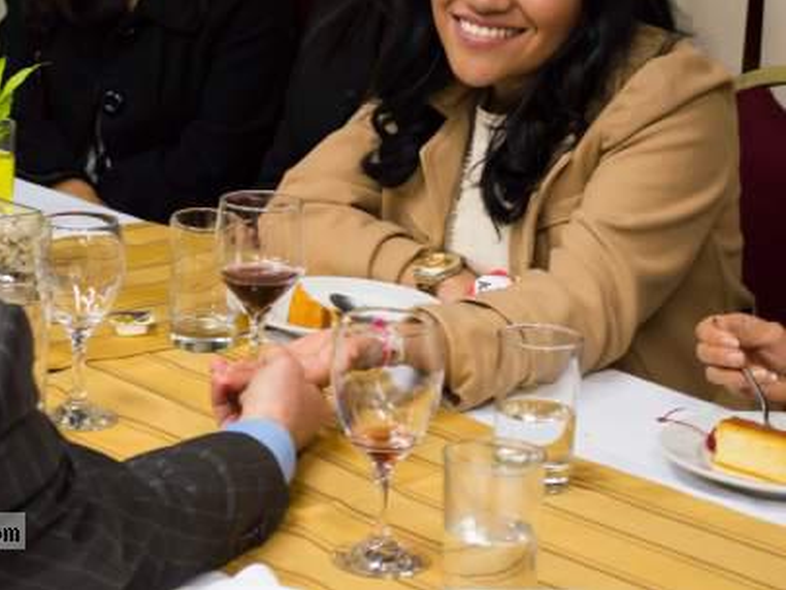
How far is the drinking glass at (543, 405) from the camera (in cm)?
206.8
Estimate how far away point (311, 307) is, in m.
2.362
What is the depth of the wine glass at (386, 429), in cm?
194.9
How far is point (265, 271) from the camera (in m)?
2.256
